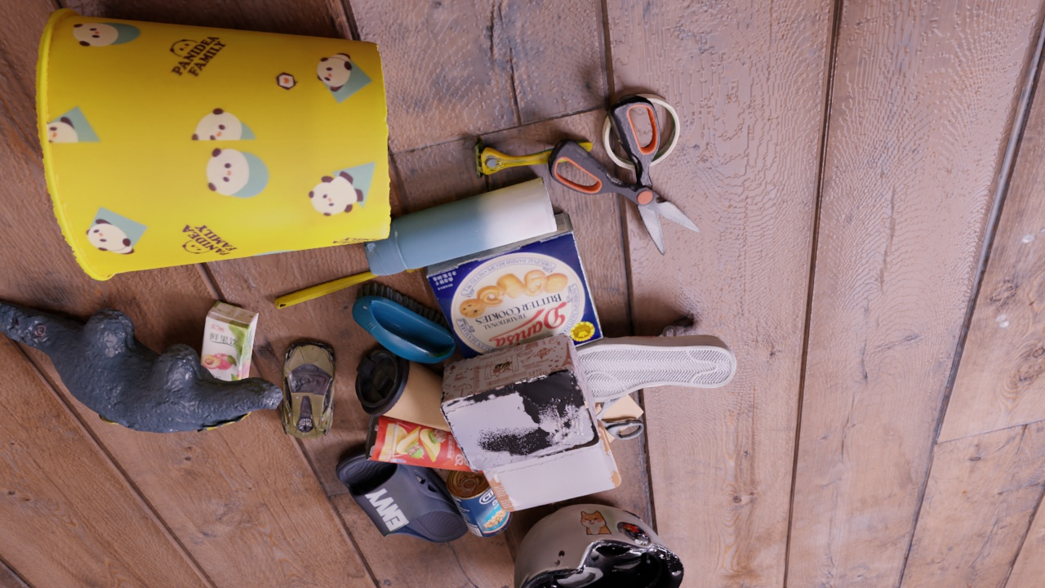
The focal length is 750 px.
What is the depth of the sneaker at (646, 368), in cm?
100.7
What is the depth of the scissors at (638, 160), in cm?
85.3
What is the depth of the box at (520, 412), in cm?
97.8
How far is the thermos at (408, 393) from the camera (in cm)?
98.5
